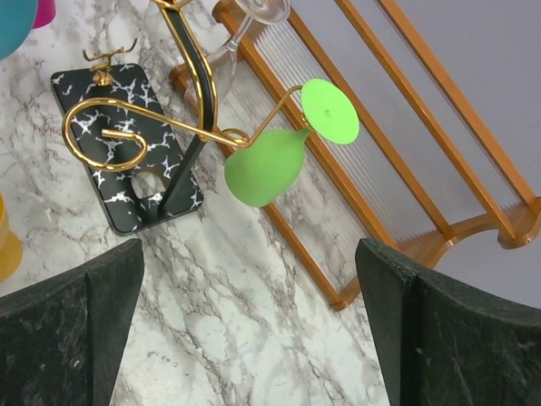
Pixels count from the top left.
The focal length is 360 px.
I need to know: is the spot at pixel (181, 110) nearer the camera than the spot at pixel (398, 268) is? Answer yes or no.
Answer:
No
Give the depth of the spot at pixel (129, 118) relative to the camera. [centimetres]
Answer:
54.3 cm
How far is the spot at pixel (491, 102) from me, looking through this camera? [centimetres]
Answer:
52.5 cm
